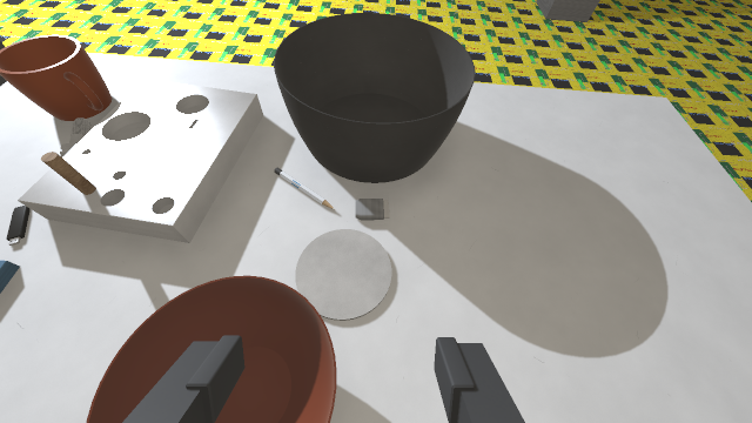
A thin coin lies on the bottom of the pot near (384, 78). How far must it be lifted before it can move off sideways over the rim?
11 cm.
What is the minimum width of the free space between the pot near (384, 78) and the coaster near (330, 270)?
7 cm.
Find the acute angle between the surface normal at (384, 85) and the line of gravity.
73°.
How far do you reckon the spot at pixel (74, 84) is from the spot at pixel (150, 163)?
16 cm.
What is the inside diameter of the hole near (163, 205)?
2 cm.
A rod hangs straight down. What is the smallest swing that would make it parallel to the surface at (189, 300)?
13°.
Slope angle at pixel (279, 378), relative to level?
0°.
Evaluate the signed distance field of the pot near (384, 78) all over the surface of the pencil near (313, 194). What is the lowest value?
4 cm.
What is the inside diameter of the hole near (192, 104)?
4 cm.
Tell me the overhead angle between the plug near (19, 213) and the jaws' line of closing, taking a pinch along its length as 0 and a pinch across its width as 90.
65°.
